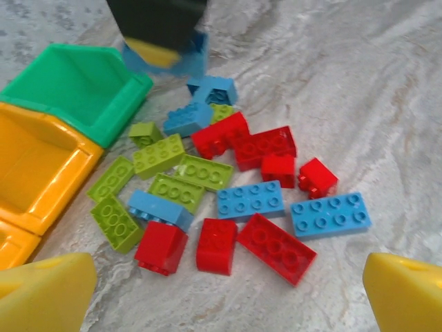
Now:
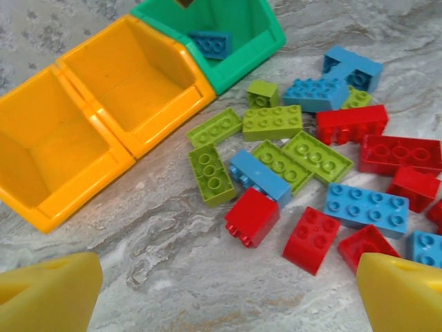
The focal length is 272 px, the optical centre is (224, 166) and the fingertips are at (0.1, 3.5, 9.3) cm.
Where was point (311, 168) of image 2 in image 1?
[201, 183]
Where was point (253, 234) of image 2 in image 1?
[163, 263]
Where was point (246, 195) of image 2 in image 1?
[148, 230]
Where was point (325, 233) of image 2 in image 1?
[223, 235]
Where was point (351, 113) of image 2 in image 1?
[218, 126]
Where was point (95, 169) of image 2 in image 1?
out of view
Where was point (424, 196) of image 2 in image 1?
[286, 174]
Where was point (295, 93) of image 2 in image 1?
[170, 124]
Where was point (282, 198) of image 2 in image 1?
[180, 220]
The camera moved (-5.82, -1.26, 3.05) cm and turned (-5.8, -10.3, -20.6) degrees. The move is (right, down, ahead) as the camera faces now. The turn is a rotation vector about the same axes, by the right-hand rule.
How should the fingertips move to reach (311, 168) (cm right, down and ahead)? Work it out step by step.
In image 1: (201, 183)
Lens distortion: small
Without the rotation = (201, 183) rotated by (5.8, 10.3, 20.6) degrees = (249, 156)
Shift in x = 249 - 311 = -62 px
Pixels from centre = 249 - 224 = 25 px
Depth = (focal length * move right - pixels from centre * move ahead) / shift = (272 * (-5.82) - 25 * 3.05) / (-62) = (-1583.04 - 76.25) / (-62) = -1659.29 / (-62) = 26.8 cm
Right of the camera = (x - centre x) * depth / focal length = (311 - 224) * 26.8 / 272 = 8.6 cm
Down from the camera = (y - centre y) * depth / focal length = (168 - 166) * 26.8 / 272 = 0.2 cm
From the fingertips = (right, down, depth) - fingertips = (8.6, 0.2, 26.8) - (0.1, 3.5, 9.3) = (8.5, -3.3, 17.5) cm
Would closing now pinch that exact spot? no
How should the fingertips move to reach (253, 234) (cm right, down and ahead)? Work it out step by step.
In image 1: (163, 263)
Lens distortion: small
Without the rotation = (163, 263) rotated by (5.8, 10.3, 20.6) degrees = (189, 214)
Shift in x = 189 - 253 = -64 px
Pixels from centre = 189 - 224 = -35 px
Depth = (focal length * move right - pixels from centre * move ahead) / shift = (272 * (-5.82) - (-35) * 3.05) / (-64) = (-1583.04 - (-106.75)) / (-64) = -1476.29 / (-64) = 23.1 cm
Right of the camera = (x - centre x) * depth / focal length = (253 - 224) * 23.1 / 272 = 2.5 cm
Down from the camera = (y - centre y) * depth / focal length = (234 - 166) * 23.1 / 272 = 5.8 cm
From the fingertips = (right, down, depth) - fingertips = (2.5, 5.8, 23.1) - (0.1, 3.5, 9.3) = (2.4, 2.3, 13.8) cm
Would closing now pinch that exact spot? no
